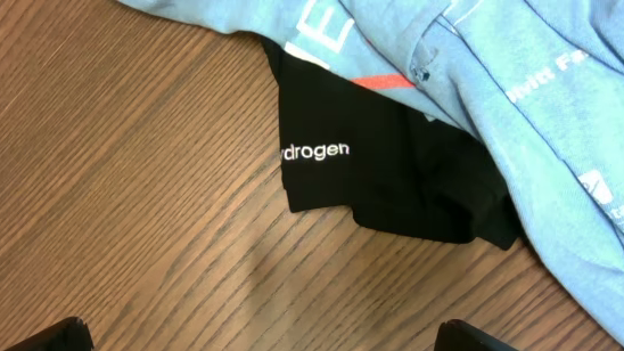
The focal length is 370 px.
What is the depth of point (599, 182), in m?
0.18
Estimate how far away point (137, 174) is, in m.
0.26
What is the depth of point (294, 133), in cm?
22.3
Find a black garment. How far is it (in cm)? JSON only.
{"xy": [408, 170], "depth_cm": 21.2}
